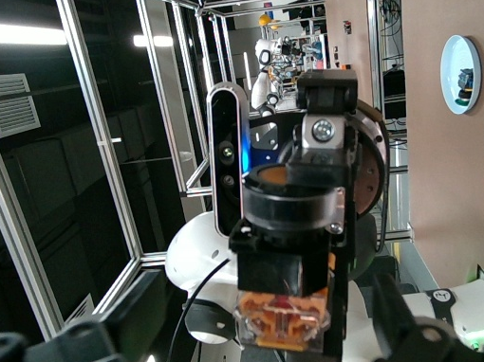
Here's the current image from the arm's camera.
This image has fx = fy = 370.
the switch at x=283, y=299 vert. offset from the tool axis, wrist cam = 3 cm down
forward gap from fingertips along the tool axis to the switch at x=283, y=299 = 4 cm
